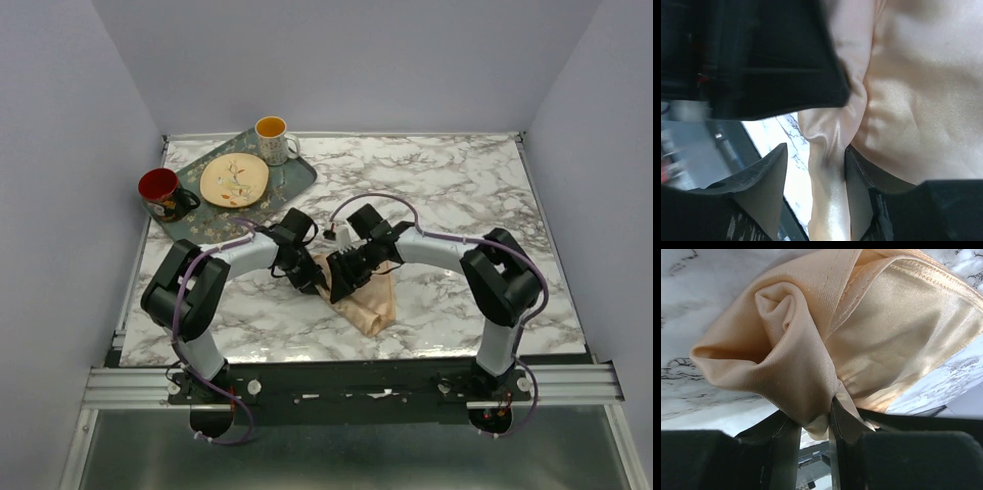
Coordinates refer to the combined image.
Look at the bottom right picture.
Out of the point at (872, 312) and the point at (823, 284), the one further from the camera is the point at (872, 312).
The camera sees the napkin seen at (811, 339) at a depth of 86 millimetres.
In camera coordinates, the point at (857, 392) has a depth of 189 millimetres.
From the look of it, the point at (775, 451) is 69 millimetres from the camera.
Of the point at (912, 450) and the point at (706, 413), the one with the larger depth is the point at (706, 413).
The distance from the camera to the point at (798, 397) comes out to 104 millimetres.
